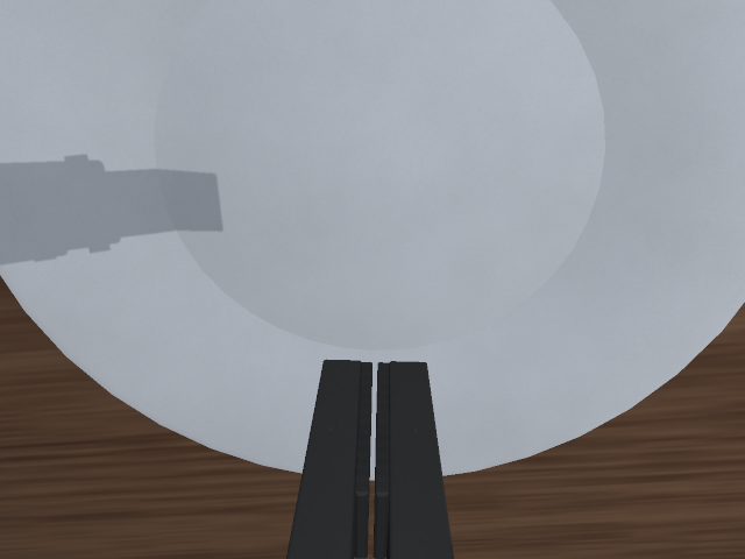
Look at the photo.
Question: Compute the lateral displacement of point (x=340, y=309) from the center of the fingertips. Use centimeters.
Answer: 1.3 cm to the left

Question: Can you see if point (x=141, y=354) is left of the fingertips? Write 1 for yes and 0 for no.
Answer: 1

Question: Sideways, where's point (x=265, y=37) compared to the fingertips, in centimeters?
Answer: 3.0 cm to the left

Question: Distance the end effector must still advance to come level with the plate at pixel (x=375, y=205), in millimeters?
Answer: 80 mm

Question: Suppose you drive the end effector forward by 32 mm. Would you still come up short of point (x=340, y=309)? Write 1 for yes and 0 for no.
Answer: 1

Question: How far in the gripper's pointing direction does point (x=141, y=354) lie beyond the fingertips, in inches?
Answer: 2.7 in

